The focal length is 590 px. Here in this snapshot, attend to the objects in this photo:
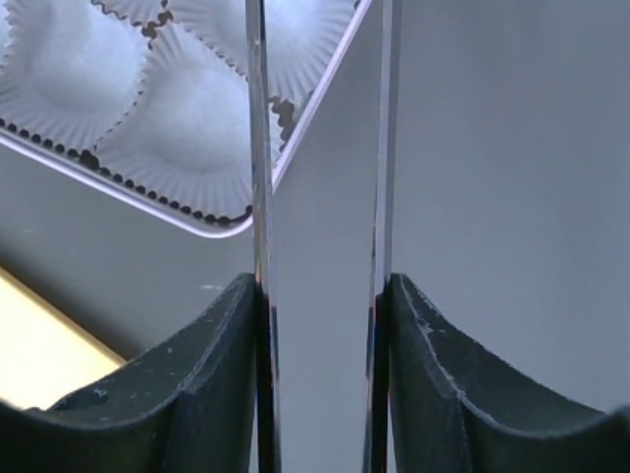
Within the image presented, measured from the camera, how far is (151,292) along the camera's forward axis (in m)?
0.292

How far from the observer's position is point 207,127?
253 millimetres

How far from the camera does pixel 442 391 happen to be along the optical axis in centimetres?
7.9

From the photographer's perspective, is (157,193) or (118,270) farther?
(118,270)

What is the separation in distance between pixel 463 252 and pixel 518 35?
0.344ft

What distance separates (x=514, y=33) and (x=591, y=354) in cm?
16.8

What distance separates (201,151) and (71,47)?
0.069 meters

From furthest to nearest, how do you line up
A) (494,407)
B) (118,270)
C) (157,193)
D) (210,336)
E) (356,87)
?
(118,270) > (356,87) > (157,193) > (210,336) > (494,407)

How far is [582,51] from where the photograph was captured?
0.260 meters

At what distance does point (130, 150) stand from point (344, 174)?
0.096 metres

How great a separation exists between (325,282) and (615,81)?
0.167m

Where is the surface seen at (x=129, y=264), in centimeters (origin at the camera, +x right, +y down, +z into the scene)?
(-8.9, 1.3, 28.8)

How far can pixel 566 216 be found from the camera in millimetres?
281

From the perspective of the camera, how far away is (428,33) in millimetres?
258

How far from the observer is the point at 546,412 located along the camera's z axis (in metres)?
0.068

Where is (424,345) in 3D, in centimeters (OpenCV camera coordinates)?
(1.8, 1.8, 9.8)

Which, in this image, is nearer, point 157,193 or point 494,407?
point 494,407

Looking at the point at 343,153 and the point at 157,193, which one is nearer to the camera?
the point at 157,193

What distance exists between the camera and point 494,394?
77 mm

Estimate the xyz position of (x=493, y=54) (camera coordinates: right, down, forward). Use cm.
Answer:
(8.1, -8.3, 26.1)

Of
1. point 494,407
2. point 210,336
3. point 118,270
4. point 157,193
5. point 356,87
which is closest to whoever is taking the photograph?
point 494,407

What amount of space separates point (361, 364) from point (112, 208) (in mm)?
144

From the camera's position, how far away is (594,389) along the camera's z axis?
30.6 centimetres
